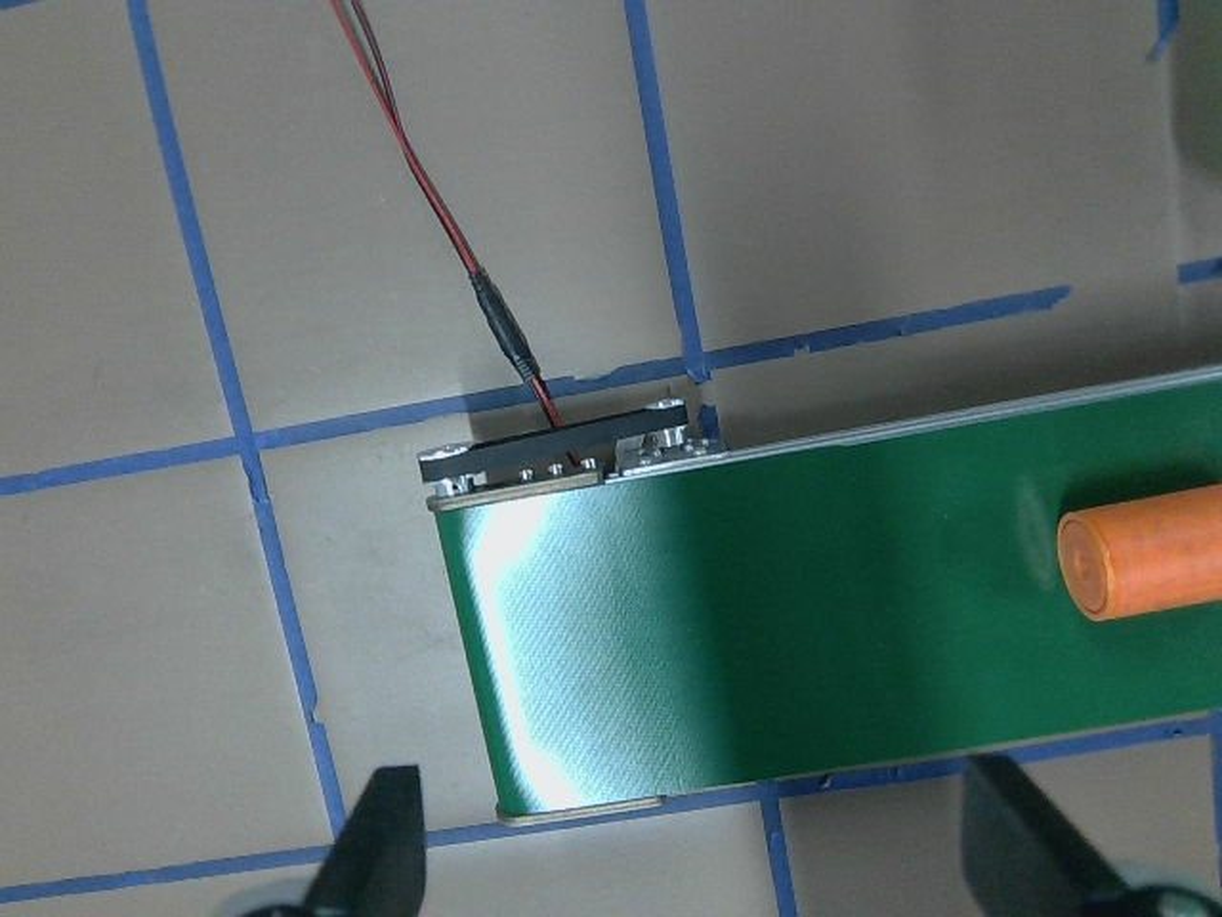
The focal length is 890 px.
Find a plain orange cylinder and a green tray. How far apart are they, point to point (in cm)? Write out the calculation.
Plain orange cylinder: at (1142, 554), depth: about 35.9 cm
Green tray: at (833, 602), depth: about 39.5 cm
Gap across the image: about 12.0 cm
Depth gap = 39.5 - 35.9 = 3.6 cm
Straight-line distance = sqrt(gap across the image^2 + depth gap^2) = sqrt(12.0^2 + 3.6^2) = 12.5 cm
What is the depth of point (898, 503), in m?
0.386
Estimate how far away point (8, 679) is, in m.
0.498
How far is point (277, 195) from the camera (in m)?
0.446
